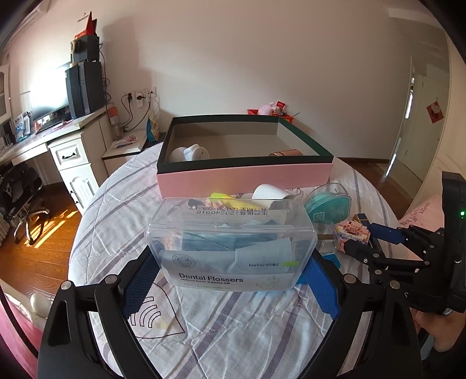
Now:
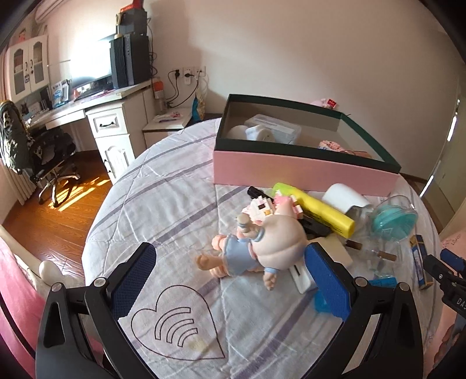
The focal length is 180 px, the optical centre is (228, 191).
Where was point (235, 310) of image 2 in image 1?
[186, 294]
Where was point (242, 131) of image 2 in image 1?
[181, 152]
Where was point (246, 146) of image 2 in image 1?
[183, 166]
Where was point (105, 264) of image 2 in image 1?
[88, 276]
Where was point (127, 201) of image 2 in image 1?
[97, 224]
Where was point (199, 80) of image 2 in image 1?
[151, 102]
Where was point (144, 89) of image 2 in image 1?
[100, 116]
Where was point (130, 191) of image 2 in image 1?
[98, 216]
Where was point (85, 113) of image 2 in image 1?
[47, 146]
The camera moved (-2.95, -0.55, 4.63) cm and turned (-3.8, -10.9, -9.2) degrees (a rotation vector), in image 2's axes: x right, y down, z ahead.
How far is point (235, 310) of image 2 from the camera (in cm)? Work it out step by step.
Match in image 1: (186, 294)
Lens distortion: too large to triangulate
Estimated depth ≈ 11.0 cm
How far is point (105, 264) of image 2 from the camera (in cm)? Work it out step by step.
Match in image 1: (88, 276)
Lens distortion: too large to triangulate
Estimated depth ≈ 12.5 cm
